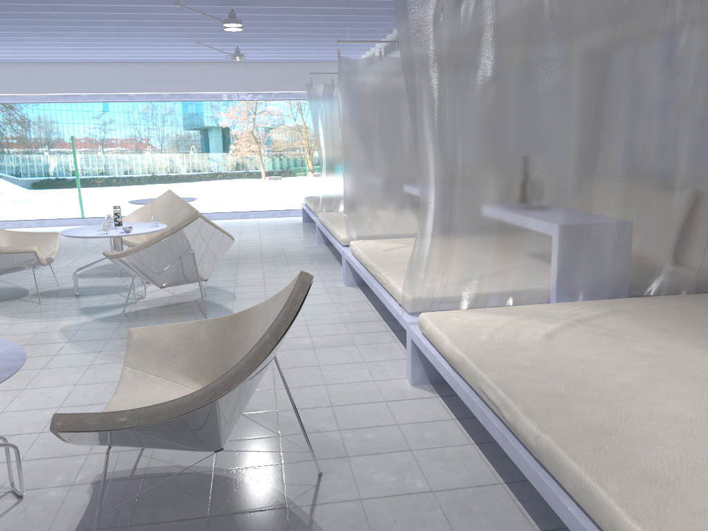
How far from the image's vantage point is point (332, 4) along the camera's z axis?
19.2 feet

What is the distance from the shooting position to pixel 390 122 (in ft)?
16.5

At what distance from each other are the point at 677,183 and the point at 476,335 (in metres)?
1.49

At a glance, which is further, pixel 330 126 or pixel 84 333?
pixel 330 126

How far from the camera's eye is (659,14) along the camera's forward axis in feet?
9.58

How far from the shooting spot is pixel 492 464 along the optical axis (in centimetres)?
227

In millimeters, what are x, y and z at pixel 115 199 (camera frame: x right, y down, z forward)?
(-4380, -1211, 11241)

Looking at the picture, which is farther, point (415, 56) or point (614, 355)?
point (415, 56)

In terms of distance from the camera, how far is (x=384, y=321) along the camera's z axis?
163 inches

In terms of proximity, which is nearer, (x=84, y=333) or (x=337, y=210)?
(x=84, y=333)

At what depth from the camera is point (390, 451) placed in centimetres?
238

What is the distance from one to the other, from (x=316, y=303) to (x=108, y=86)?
6.46 meters

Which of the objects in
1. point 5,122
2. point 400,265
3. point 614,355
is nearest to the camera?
point 614,355

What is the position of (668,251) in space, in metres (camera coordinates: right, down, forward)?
(1.64, -0.07, 3.20)

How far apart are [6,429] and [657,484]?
2534 mm

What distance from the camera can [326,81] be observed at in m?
9.74

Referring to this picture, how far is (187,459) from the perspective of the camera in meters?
2.36

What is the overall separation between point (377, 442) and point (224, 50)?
7.20 m

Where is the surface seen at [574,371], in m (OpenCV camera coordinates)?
(0.75, 0.36, 2.09)

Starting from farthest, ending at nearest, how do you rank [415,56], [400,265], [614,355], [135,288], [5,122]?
[5,122] > [135,288] > [400,265] > [415,56] > [614,355]

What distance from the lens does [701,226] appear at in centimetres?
316

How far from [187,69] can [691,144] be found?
26.1ft

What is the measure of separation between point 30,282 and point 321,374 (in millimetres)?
3696
